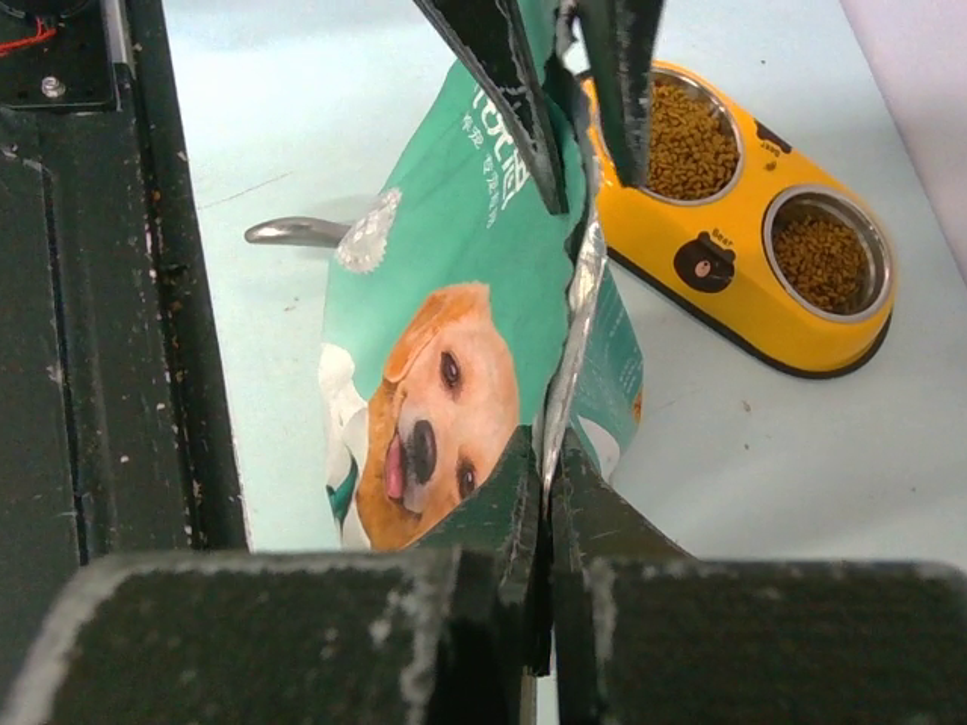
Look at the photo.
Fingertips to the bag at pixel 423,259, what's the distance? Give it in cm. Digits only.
12.2

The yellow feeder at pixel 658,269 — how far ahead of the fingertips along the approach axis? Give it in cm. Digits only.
33.3

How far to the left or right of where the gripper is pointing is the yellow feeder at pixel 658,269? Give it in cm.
right 9.2

